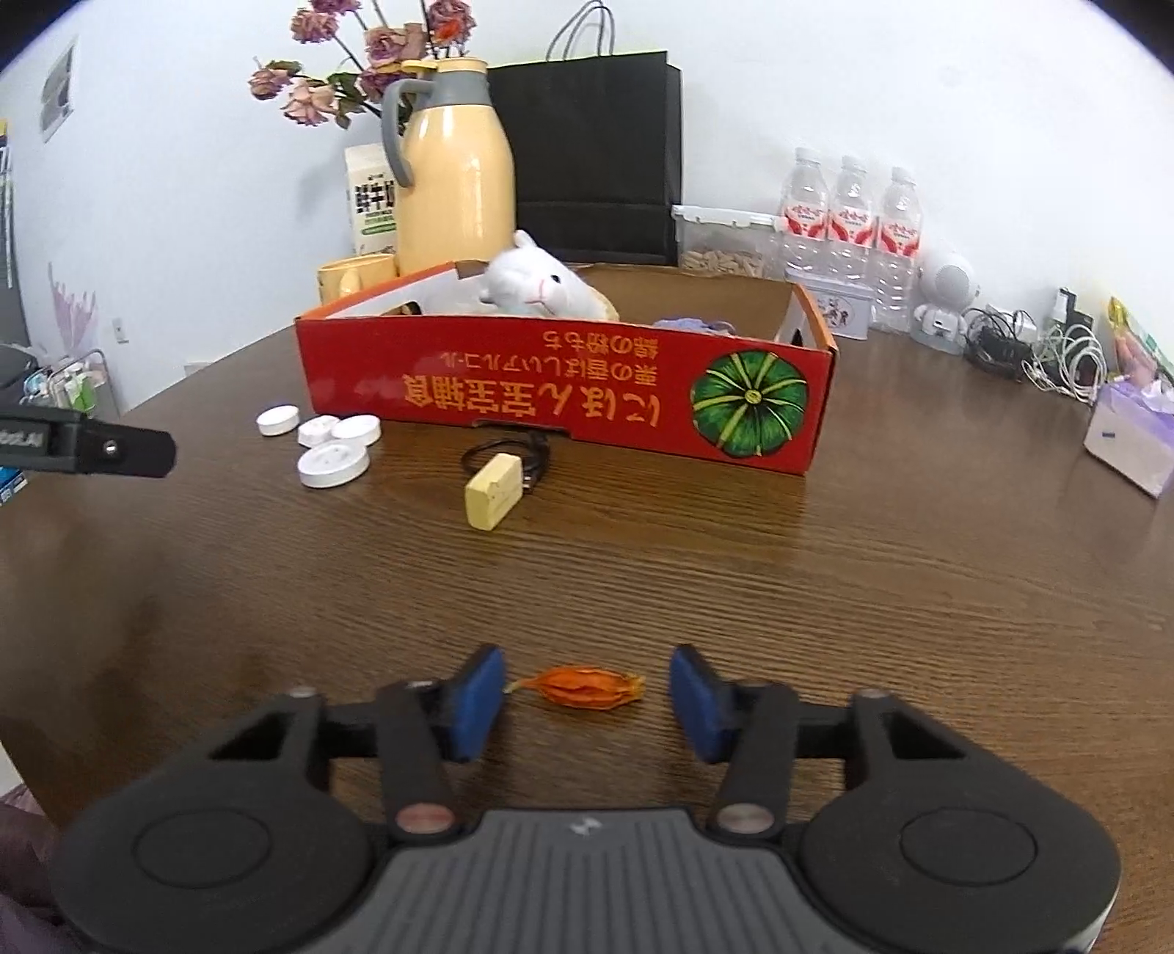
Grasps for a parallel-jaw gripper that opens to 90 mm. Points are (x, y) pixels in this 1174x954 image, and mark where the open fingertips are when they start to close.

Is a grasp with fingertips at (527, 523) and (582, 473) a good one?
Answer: No

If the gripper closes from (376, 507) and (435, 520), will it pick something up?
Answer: No

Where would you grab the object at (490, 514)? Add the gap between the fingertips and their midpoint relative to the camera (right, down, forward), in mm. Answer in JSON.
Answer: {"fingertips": [[445, 500], [546, 516]], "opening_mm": 49, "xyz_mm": [-42, -9, 240]}

